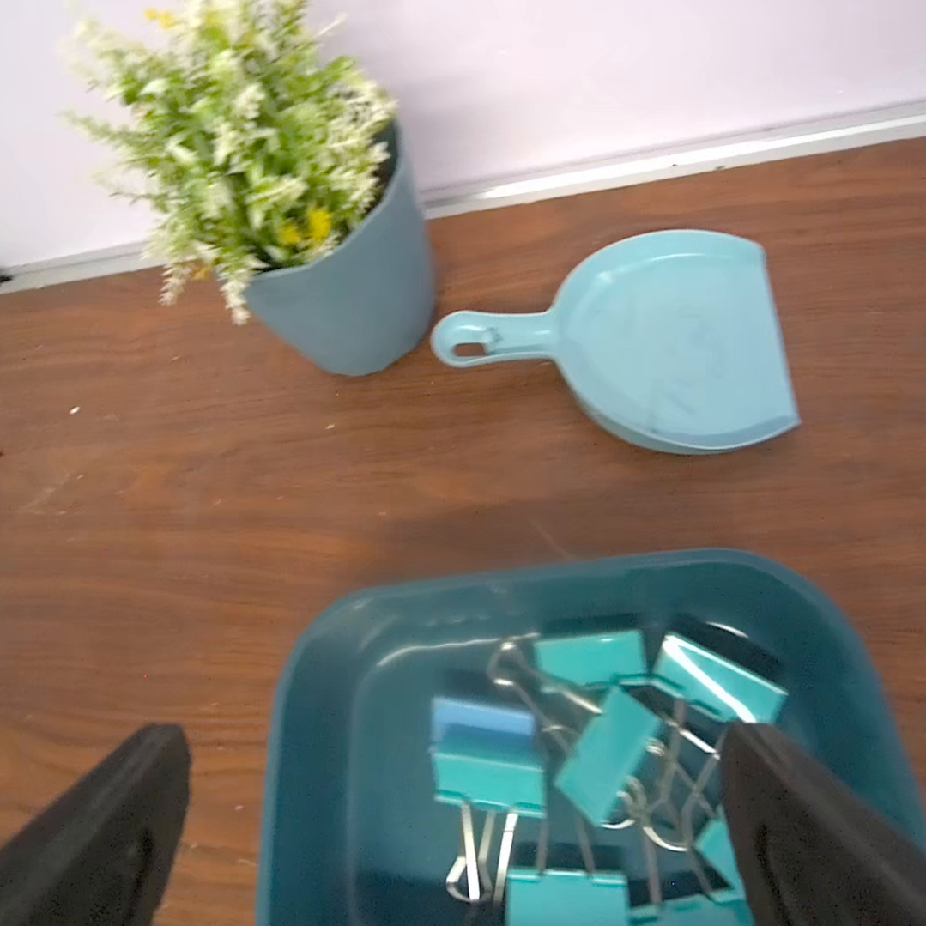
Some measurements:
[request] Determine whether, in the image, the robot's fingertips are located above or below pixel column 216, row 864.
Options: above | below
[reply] above
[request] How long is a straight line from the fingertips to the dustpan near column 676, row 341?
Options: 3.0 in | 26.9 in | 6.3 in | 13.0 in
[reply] 13.0 in
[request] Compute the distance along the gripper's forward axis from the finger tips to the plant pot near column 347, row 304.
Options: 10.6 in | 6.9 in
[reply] 10.6 in
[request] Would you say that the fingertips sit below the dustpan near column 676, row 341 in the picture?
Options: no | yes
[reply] yes
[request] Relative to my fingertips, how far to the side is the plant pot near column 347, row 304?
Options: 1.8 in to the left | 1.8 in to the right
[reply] 1.8 in to the left
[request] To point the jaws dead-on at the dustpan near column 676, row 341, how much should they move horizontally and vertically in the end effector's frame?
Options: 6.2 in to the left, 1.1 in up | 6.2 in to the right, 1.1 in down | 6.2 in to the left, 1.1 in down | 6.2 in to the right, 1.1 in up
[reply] 6.2 in to the right, 1.1 in down
